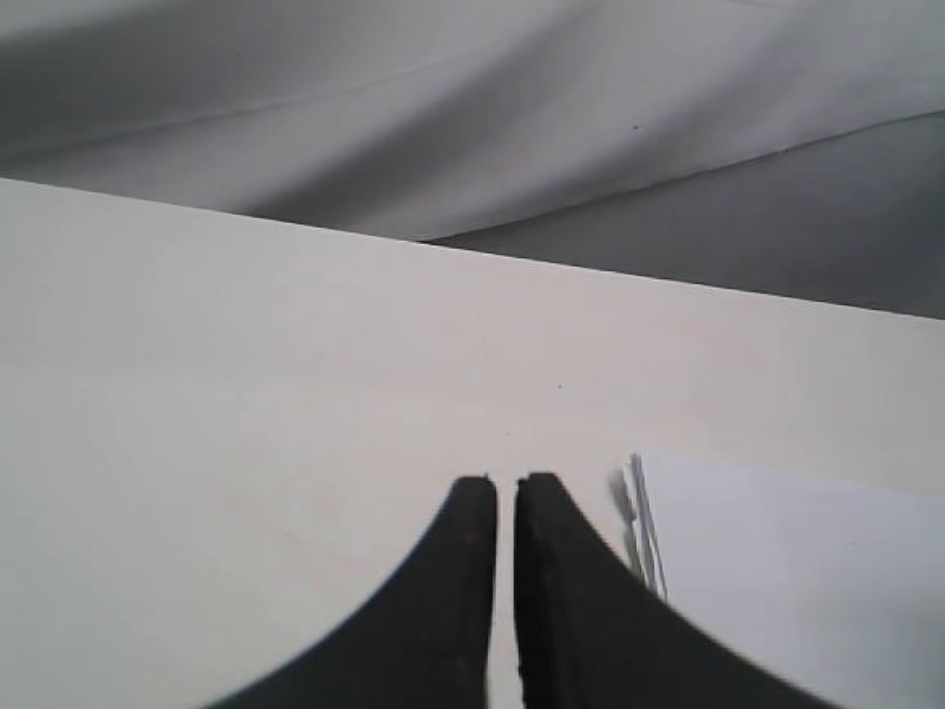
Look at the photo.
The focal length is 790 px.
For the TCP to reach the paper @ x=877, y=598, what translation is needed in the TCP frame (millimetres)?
186 right / 184 down / 232 forward
